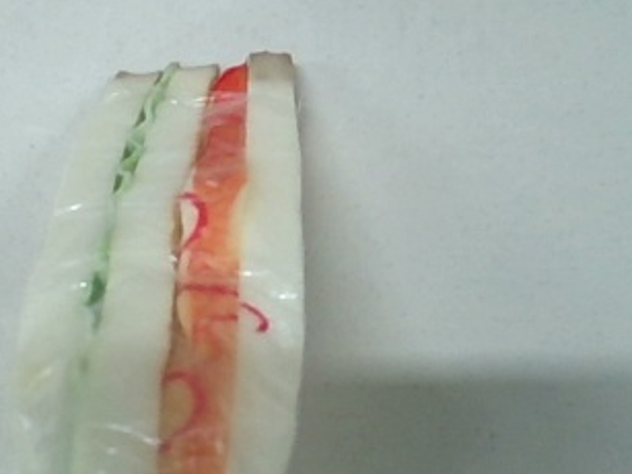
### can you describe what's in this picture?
a sandwich in clear plastic wrap with red printed marks, showing white bread with green and reddish-orange fillings, against a plain pale background.

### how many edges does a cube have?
twelve edges

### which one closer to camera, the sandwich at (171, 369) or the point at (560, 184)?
The sandwich.

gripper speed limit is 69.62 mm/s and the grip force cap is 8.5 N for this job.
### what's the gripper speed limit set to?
the gripper speed limit is 69.62 mm/s.

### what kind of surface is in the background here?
it's a plain, pale grey surface with a darker shadow toward the lower right.

